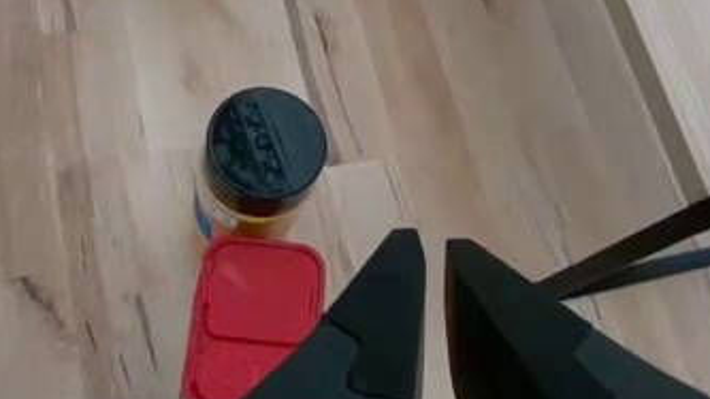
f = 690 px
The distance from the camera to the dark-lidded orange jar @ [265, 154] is 251 mm.
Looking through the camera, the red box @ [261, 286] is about 261 mm away.
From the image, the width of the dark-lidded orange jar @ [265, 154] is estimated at 45 mm.
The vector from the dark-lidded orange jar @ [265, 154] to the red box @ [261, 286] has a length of 51 mm.
